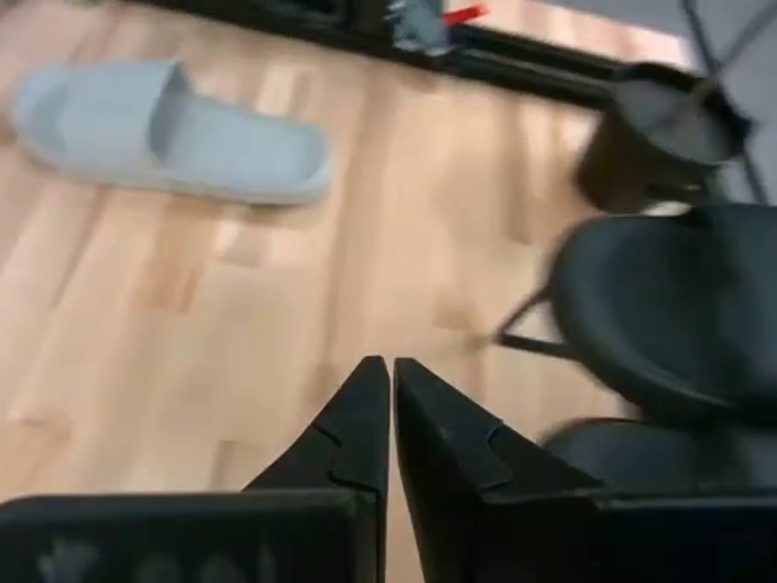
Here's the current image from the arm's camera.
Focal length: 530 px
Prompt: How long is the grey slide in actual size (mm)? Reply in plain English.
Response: 250 mm end to end.

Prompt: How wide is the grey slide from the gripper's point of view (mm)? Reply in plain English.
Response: Somewhere near 99 mm.

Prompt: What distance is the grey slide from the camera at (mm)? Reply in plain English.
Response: Somewhere near 381 mm.

